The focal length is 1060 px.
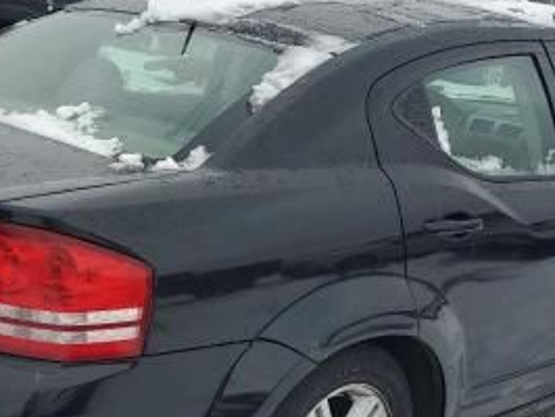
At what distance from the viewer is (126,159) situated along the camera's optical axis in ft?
8.26

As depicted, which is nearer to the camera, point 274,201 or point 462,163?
point 274,201

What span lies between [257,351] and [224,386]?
115 millimetres

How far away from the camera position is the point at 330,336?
2.54m

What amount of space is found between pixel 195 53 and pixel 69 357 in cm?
115

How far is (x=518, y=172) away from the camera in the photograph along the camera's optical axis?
10.8 ft

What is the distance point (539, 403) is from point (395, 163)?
1167 mm

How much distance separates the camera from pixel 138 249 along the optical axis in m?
2.20

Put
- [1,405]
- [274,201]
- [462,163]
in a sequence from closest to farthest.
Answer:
[1,405] → [274,201] → [462,163]

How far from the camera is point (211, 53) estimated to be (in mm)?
2978

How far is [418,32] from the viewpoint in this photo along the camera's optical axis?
10.2ft

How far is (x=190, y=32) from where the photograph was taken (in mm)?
3110

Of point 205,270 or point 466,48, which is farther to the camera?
point 466,48

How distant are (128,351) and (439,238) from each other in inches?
40.7

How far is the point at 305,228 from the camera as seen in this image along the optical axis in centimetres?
252

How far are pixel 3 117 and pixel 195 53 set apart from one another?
0.56 meters

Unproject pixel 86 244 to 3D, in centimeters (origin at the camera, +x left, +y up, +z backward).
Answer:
(39, -7, -215)

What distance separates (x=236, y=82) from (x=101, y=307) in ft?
2.91

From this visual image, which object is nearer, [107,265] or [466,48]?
[107,265]

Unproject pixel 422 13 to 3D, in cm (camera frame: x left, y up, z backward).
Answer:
(-45, 61, -335)

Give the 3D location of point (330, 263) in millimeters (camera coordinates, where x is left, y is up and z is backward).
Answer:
(-128, -134, -2564)

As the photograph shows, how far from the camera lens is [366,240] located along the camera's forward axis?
8.73 feet

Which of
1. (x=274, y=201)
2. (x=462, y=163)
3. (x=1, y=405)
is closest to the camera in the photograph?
(x=1, y=405)
